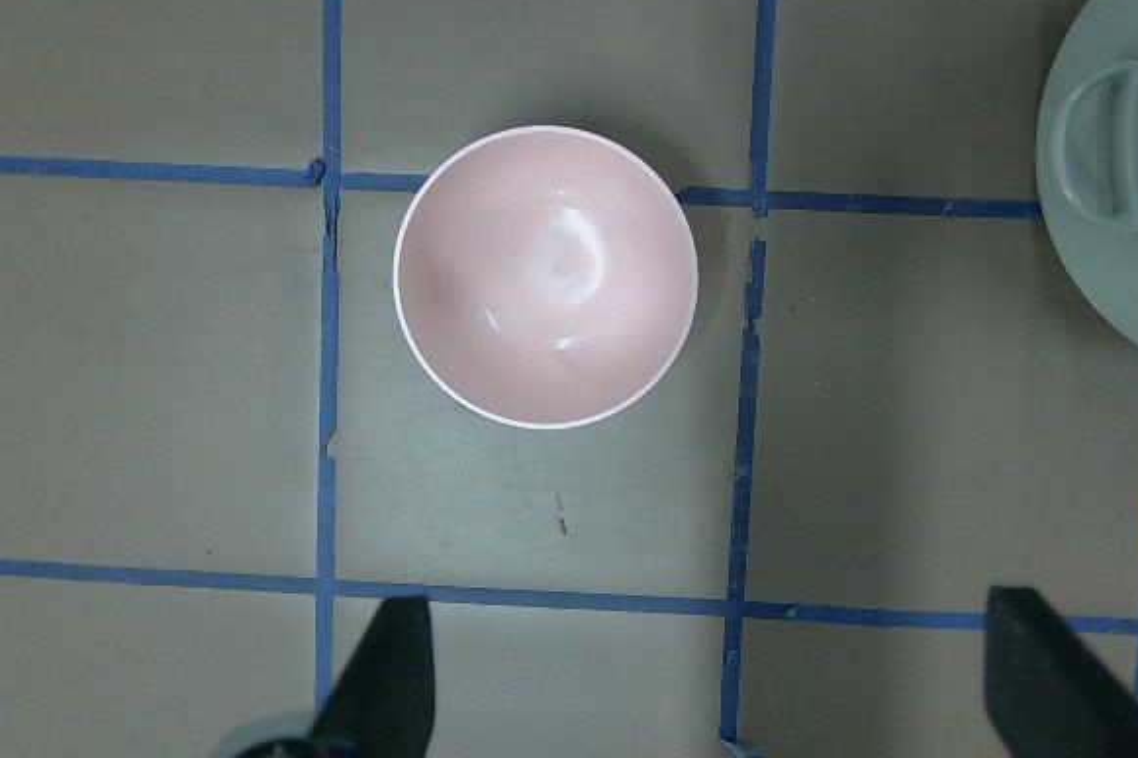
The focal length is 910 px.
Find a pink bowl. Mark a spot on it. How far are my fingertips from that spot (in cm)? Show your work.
Where the fingertips would meet: at (702, 616), depth ≈ 16.0 cm
Pink bowl: at (545, 259), depth ≈ 50.5 cm
Forward = object depth - fingertip depth = 50.5 - 16.0 = 34.5 cm
Right of the fingertips ≈ -6.2 cm
Down from the fingertips ≈ -7.3 cm
Total distance = √(forward² + right² + down²) = √(34.5² + (-6.2)² + (-7.3)²) = 35.8 cm
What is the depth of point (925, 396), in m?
0.515
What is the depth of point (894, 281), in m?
0.508
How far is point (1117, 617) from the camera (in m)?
0.525
